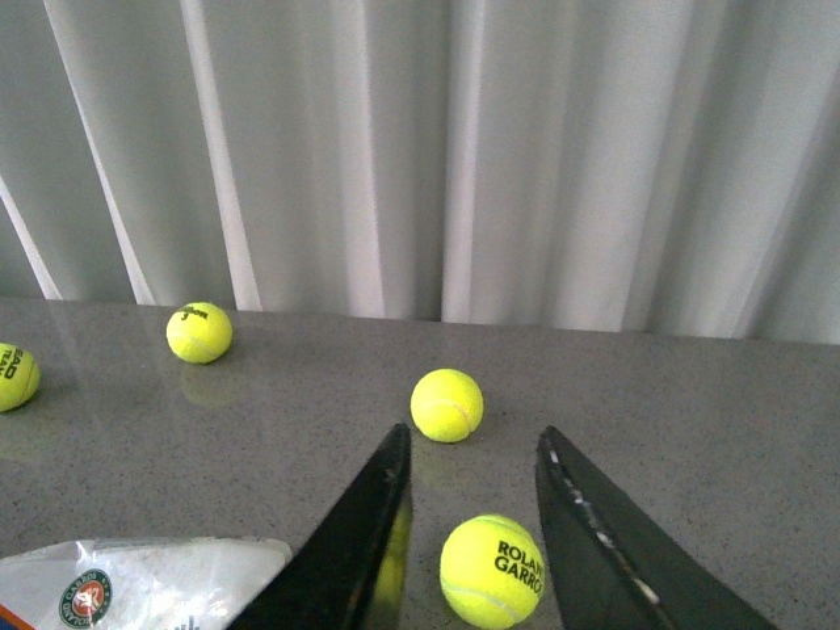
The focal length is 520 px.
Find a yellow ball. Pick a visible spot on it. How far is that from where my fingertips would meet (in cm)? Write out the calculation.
Where the fingertips would meet: at (461, 438), depth ~ 10.0 cm
Yellow ball: at (448, 403), depth ~ 46.7 cm
Ahead = object depth - fingertip depth = 46.7 - 10.0 = 36.7 cm
Right of the fingertips ~ 1.7 cm
Down from the fingertips ~ 5.1 cm
Distance = sqrt(ahead**2 + right**2 + down**2) = sqrt(36.7**2 + 1.7**2 + 5.1**2) = 37.1 cm
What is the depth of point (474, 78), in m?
0.526
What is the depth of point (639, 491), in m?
0.451
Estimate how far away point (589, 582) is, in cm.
7.3
